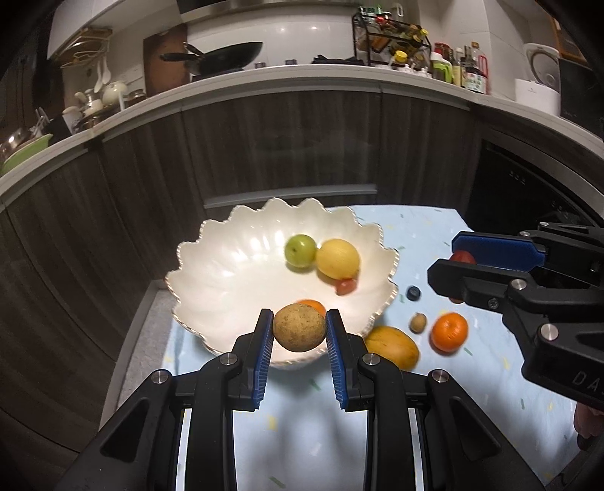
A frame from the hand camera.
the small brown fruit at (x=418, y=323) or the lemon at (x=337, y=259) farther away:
the lemon
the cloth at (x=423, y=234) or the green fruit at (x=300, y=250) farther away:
the cloth
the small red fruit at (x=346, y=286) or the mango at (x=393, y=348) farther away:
the small red fruit
